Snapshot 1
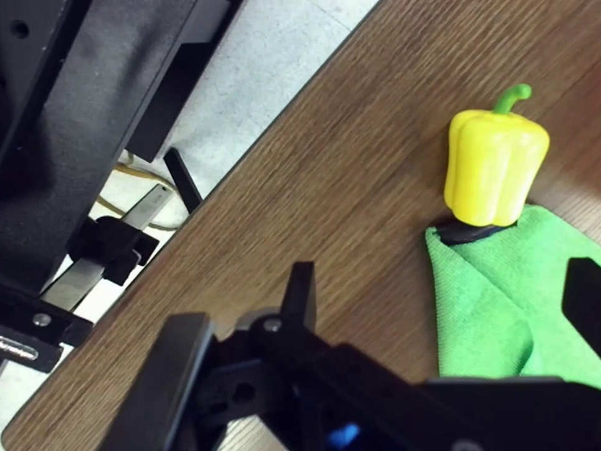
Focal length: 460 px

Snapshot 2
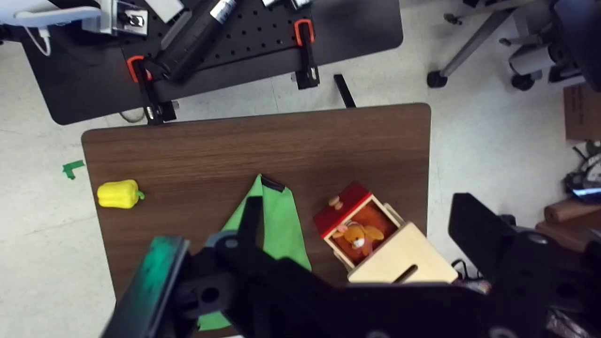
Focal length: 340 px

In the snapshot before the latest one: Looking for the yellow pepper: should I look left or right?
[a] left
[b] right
[b]

